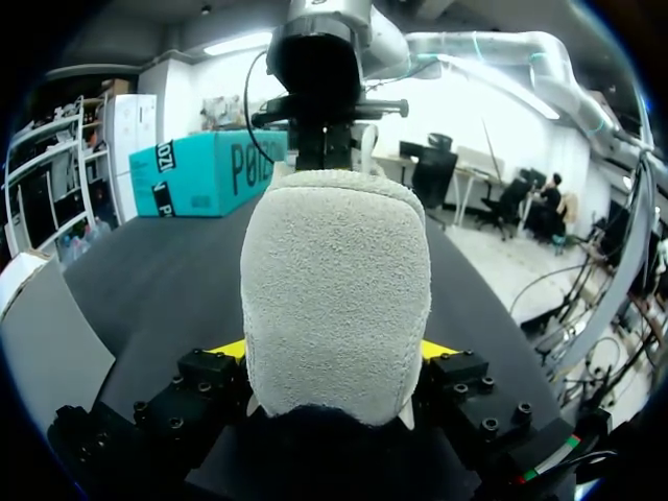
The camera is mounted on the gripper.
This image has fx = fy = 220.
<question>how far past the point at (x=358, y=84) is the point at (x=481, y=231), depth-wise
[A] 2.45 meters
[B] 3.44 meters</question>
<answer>[A]</answer>
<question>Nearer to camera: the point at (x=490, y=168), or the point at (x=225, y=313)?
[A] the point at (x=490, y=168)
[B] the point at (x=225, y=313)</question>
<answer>[B]</answer>
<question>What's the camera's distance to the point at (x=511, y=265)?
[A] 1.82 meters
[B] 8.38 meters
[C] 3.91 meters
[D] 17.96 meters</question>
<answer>[A]</answer>
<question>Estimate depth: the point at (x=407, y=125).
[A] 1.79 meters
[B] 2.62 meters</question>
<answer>[B]</answer>
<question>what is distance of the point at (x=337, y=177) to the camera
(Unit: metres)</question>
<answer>0.06 meters</answer>
